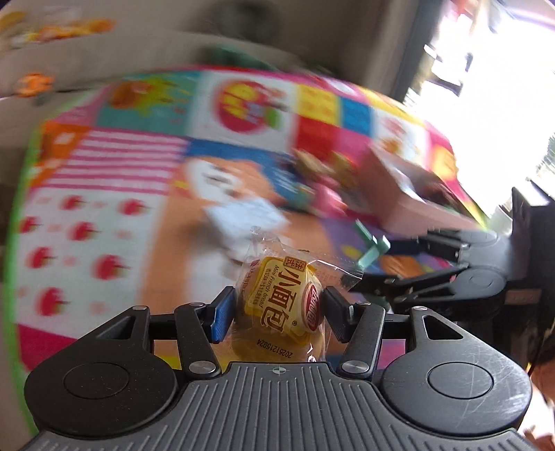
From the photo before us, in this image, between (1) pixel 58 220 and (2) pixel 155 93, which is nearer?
(1) pixel 58 220

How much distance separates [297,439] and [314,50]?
1.439 m

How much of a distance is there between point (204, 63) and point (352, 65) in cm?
61.7

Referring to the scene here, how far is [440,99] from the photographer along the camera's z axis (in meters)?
2.299

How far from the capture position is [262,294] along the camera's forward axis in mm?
125

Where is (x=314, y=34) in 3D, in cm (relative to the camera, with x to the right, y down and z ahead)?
(18.3, -99.1, 103.8)

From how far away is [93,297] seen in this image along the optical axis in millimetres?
168

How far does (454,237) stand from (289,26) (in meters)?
1.292

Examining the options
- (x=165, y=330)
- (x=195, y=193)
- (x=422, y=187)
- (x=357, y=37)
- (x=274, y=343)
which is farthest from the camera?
(x=357, y=37)

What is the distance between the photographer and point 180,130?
0.421 m

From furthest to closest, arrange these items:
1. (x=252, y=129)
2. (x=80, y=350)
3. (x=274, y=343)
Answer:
1. (x=252, y=129)
2. (x=274, y=343)
3. (x=80, y=350)

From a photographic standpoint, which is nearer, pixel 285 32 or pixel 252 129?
pixel 252 129

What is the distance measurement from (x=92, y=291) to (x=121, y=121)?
353 millimetres

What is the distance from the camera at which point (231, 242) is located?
0.255 meters

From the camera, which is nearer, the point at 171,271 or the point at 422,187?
the point at 171,271

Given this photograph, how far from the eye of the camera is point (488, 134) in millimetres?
1767

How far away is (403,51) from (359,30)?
23.0cm

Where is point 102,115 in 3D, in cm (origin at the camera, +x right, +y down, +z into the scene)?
(-33.2, -21.6, 37.0)

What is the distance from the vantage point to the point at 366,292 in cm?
18.0

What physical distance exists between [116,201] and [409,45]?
4.066ft

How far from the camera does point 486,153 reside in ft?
5.959

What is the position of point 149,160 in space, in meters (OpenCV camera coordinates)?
(-0.193, -0.103, 0.344)

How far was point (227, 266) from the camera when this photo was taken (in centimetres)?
23.7
